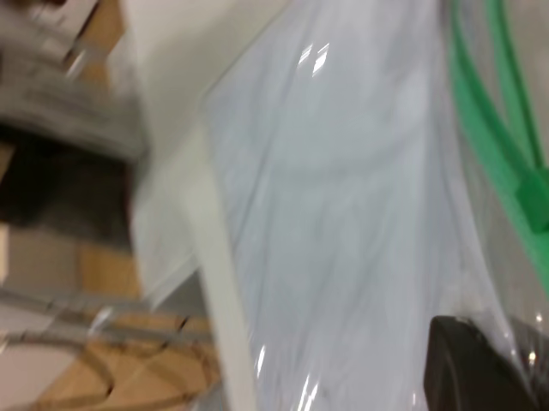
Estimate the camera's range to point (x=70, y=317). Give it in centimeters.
87.0 centimeters

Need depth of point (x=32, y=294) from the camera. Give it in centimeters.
80.8 centimeters

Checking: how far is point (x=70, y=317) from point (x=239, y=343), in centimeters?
63.8 centimeters

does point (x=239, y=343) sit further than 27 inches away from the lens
no

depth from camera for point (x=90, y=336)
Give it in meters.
0.912 meters

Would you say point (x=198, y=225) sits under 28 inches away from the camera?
yes

